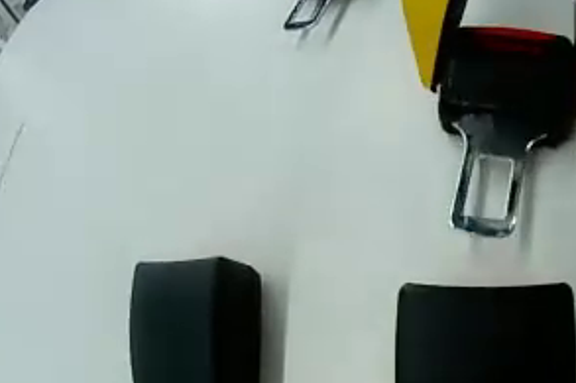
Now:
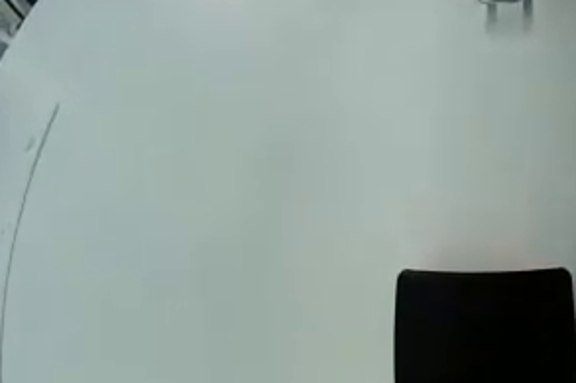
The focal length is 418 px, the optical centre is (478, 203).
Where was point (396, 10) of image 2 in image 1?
[245, 25]
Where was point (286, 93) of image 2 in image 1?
[157, 99]
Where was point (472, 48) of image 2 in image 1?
[287, 53]
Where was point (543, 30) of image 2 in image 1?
[349, 31]
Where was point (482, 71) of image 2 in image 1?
[287, 72]
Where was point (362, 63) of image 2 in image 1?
[209, 72]
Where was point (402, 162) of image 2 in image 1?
[211, 151]
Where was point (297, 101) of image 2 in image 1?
[162, 105]
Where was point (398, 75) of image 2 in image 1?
[228, 81]
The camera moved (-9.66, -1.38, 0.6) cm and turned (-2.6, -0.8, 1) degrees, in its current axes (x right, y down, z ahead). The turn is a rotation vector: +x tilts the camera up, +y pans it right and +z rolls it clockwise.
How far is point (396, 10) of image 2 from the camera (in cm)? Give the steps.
Match in image 1: (245, 25)
Lens distortion: too large to triangulate
Depth by eye: about 19.7 cm
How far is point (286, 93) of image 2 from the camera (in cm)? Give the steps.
Match in image 1: (157, 99)
Lens distortion: too large to triangulate
Depth by eye: about 18.3 cm
